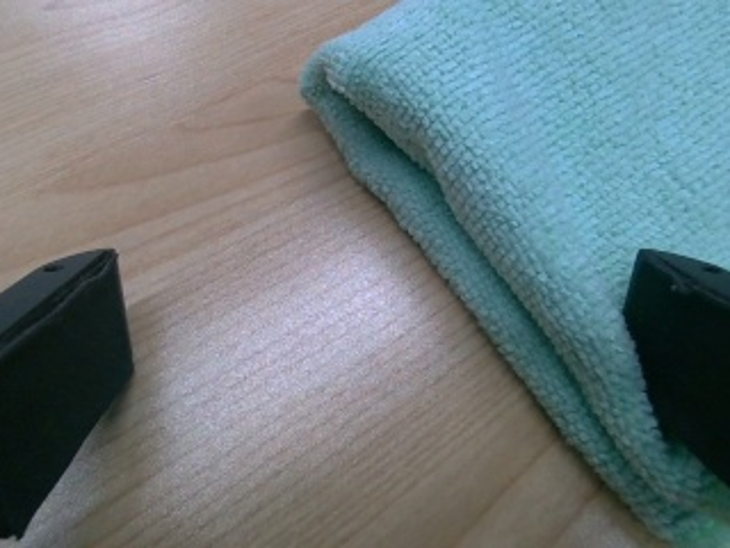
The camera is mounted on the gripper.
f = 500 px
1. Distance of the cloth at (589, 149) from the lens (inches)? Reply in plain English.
From where the picture was taken, the cloth at (589, 149) is about 4 in away.
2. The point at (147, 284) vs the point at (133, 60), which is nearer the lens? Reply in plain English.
Measured from the camera, the closer of the point at (147, 284) and the point at (133, 60) is the point at (147, 284).
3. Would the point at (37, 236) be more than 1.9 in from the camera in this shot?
yes
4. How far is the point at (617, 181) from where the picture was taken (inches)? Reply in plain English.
The z-distance from the camera to the point at (617, 181) is 4 in.
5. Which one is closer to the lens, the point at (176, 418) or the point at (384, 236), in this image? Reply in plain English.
Out of the point at (176, 418) and the point at (384, 236), closest to the camera is the point at (176, 418).
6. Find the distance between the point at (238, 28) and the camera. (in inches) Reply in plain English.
The camera sees the point at (238, 28) at a depth of 5 in.
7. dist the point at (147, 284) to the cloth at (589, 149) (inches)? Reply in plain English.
The segment joining the point at (147, 284) and the cloth at (589, 149) has a length of 4 in.
